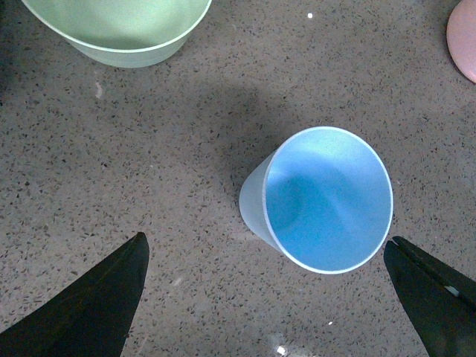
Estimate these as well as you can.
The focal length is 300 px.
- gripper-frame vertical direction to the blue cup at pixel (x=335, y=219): down
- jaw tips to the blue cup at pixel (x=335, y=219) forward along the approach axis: 8 cm
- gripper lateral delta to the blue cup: right 5 cm
